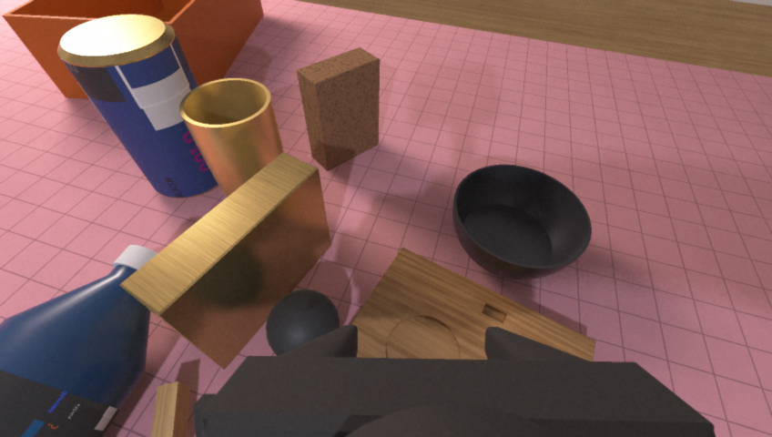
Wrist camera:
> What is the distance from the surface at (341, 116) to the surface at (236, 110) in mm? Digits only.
81
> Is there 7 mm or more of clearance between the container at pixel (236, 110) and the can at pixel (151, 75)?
Yes
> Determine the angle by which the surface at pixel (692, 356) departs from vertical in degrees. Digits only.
90
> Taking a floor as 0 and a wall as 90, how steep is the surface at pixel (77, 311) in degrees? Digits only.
33
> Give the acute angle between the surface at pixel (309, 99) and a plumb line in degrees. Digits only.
0
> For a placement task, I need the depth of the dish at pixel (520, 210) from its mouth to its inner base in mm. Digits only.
33
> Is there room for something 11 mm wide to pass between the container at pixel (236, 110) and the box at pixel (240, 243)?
Yes
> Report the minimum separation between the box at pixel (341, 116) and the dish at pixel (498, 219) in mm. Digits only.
109
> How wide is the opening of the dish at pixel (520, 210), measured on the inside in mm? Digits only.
90
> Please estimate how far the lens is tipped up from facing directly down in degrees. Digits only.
39
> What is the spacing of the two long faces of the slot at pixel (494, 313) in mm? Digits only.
8
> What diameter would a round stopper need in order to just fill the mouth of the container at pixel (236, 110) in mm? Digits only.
50
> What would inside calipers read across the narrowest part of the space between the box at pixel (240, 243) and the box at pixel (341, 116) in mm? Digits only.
70
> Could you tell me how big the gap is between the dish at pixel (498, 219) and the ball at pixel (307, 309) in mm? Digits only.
95
